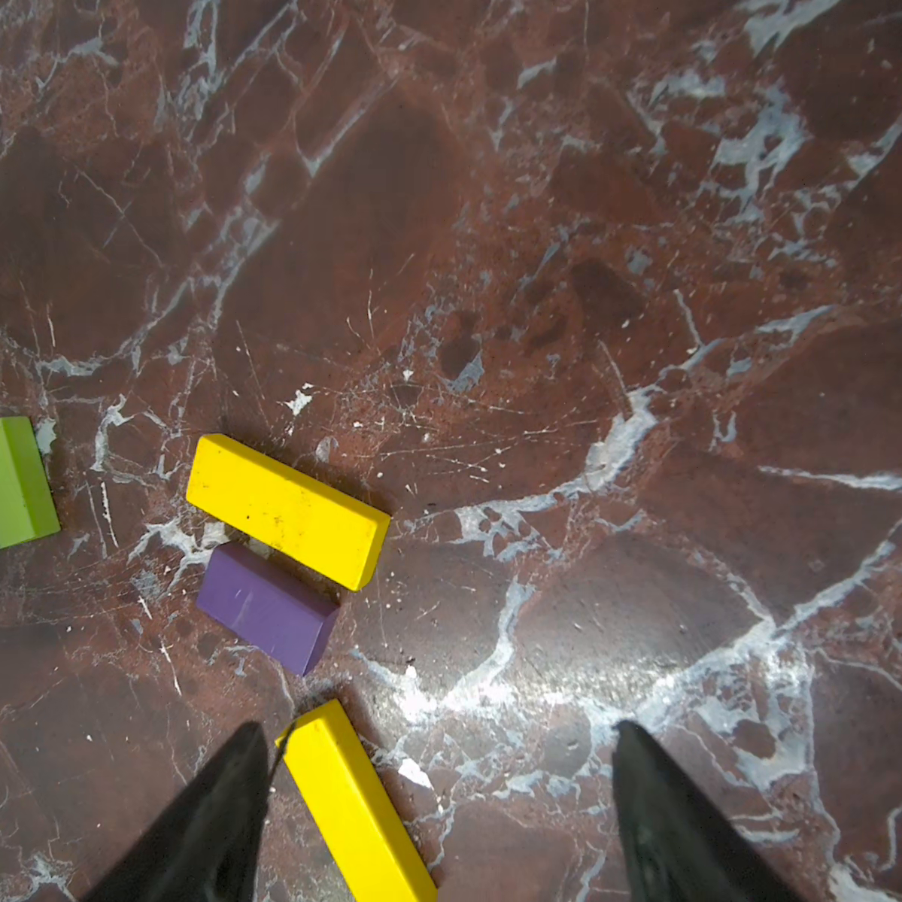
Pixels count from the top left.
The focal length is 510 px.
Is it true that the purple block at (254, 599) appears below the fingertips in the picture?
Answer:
No.
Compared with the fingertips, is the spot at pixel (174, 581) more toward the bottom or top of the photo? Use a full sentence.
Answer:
The spot at pixel (174, 581) is closer to the top edge than the fingertips.
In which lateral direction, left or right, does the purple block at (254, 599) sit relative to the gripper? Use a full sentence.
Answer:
To grasp the purple block at (254, 599), the jaws have to slide left.
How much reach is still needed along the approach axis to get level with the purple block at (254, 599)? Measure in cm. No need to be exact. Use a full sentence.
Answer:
Along the gripper's pointing direction, the purple block at (254, 599) lies ahead of the fingertips by 11 cm.
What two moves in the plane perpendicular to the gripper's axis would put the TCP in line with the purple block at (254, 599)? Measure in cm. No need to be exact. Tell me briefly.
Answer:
Go 8 cm to the left and 7 cm down.
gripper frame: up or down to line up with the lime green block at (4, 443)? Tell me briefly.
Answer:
You'd move down.
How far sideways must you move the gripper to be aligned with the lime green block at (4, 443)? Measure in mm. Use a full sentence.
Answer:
The side offset from the fingertips to the lime green block at (4, 443) works out to 224 mm to the left.
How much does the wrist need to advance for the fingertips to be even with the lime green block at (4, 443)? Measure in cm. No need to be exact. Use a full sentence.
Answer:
Moving straight along its axis, the tool tip reaches the level of the lime green block at (4, 443) after 17 cm.
